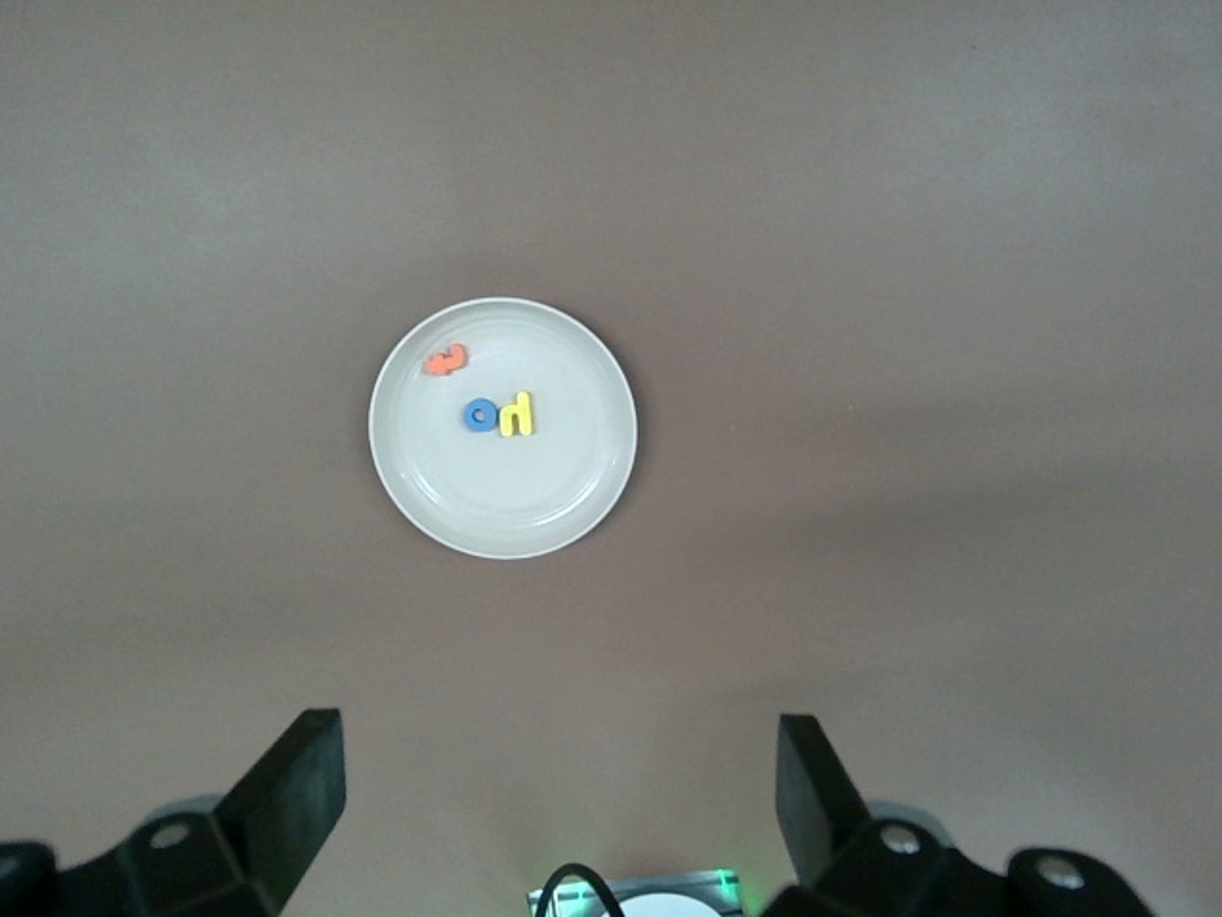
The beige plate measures 0.200 m across.
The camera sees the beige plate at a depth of 0.585 m.
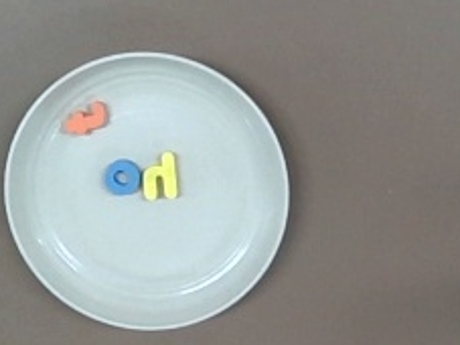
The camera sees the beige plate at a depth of 0.583 m.
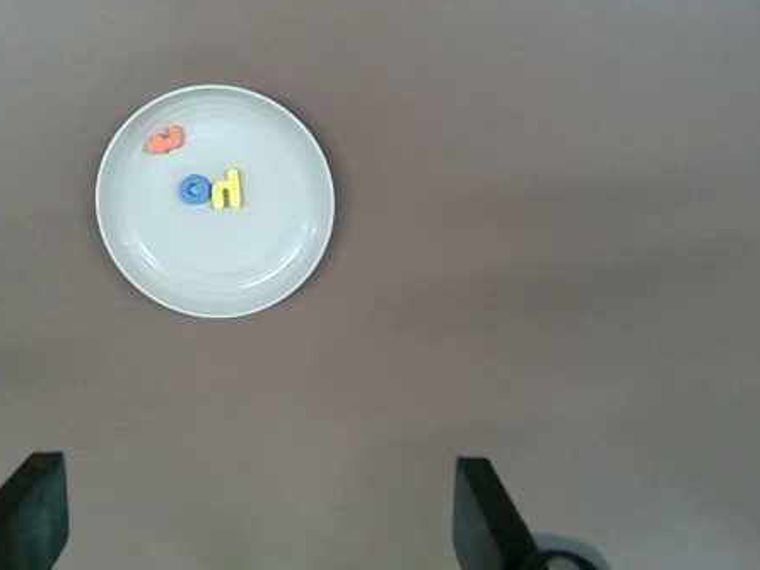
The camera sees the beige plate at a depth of 0.585 m.
